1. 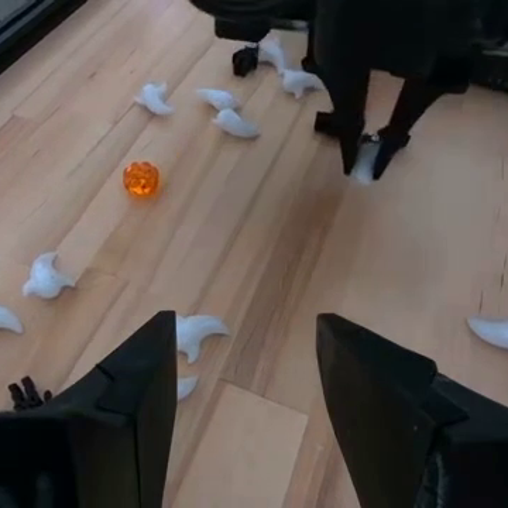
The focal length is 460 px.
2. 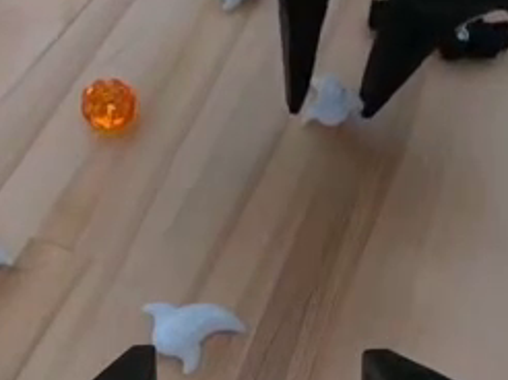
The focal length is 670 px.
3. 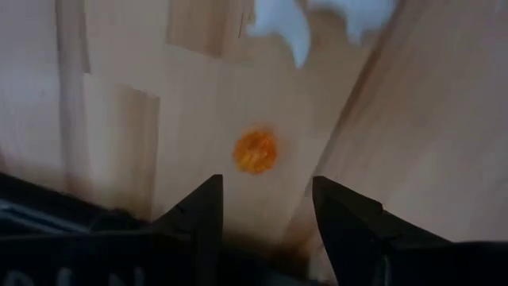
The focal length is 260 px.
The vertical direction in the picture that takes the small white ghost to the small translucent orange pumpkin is down.
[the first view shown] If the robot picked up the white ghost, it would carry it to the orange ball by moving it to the left in the frame.
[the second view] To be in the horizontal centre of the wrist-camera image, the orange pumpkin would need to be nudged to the right.
